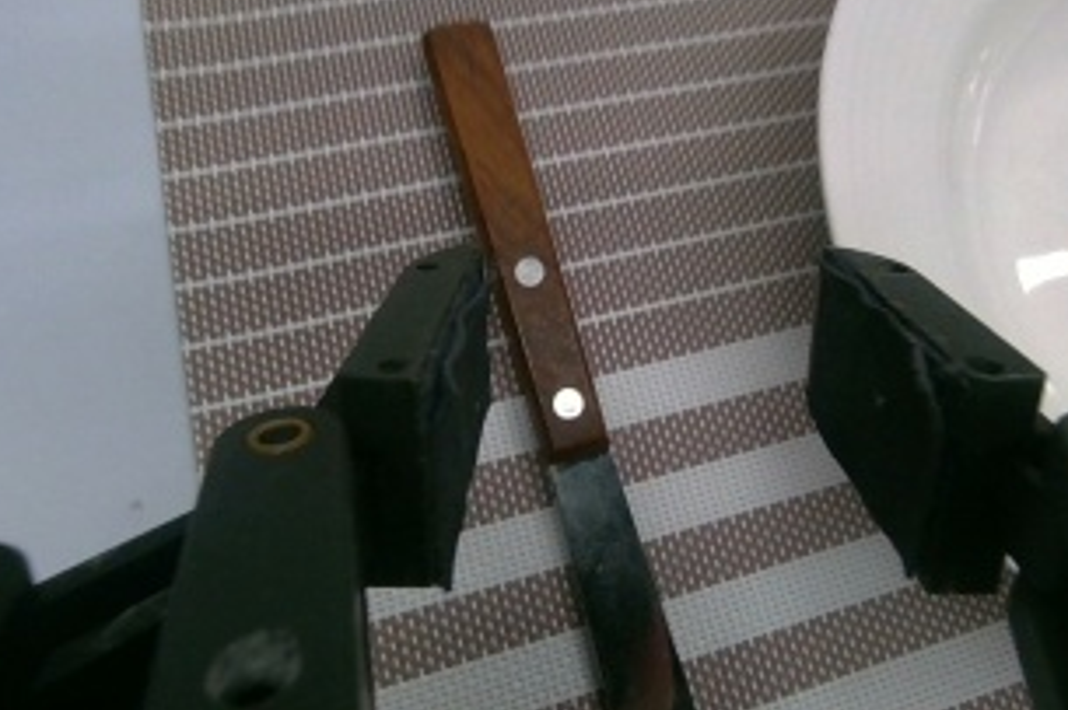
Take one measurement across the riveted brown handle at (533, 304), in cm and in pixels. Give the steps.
Real span ≈ 9.8 cm
Edge pixels: (454, 26), (577, 457)
Span in the image = √((577 - 454)² + (457 - 26)²) = 448 px
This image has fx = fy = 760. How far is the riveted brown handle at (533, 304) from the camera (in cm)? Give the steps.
Depth = focal length · real span / span in the image = 760 · 9.8 / 448 = 16.6 cm
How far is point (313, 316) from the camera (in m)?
0.16
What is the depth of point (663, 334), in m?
0.17
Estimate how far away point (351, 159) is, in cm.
16.9
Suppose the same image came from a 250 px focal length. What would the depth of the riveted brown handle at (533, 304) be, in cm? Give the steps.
Depth = focal length · real span / span in the image = 250 · 9.8 / 448 = 5.5 cm
